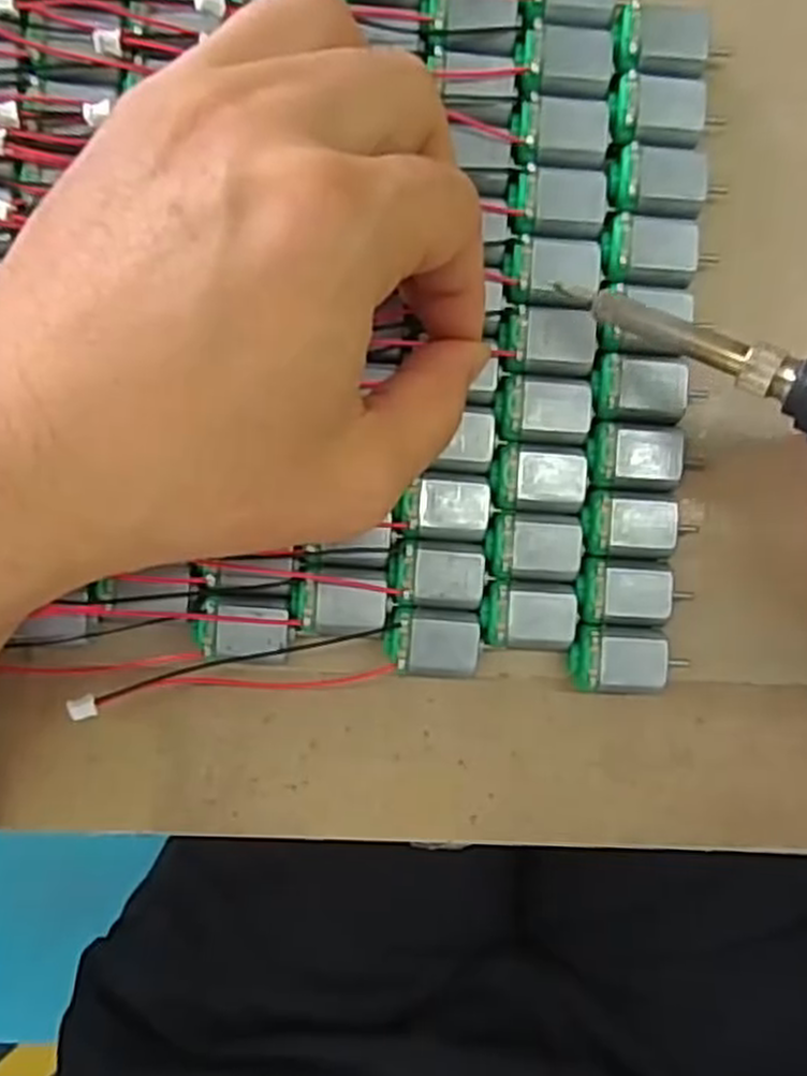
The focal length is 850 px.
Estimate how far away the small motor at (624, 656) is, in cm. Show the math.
Opposite edges: (566, 659), (670, 664)
Actual size ≈ 3.0 cm
Apparent size = sqrt((670 - 566)^2 + (664 - 659)^2) = 104 px
Depth = focal length * actual size / apparent size = 850 * 3.0 / 104 = 24.5 cm
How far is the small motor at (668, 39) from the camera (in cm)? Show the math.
Opposite edges: (613, 37), (711, 37)
Actual size ≈ 2.8 cm
Apparent size = 711 - 613 = 98 px
Depth = focal length * actual size / apparent size = 850 * 2.8 / 98 = 24.3 cm
